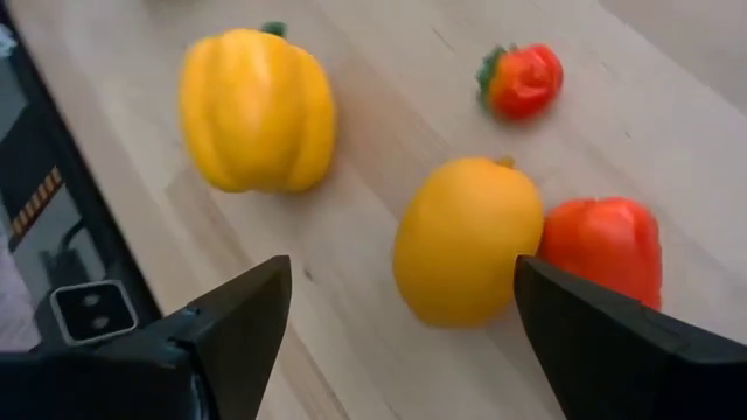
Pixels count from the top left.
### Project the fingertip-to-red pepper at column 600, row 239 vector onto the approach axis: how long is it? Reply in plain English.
Ignoring sideways offset, the red pepper at column 600, row 239 is ahead of the fingertips along the gripper's axis by 2.8 cm.

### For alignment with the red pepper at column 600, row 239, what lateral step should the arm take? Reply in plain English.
Compared with the fingertips, the red pepper at column 600, row 239 sits off to the side by 7.2 cm right.

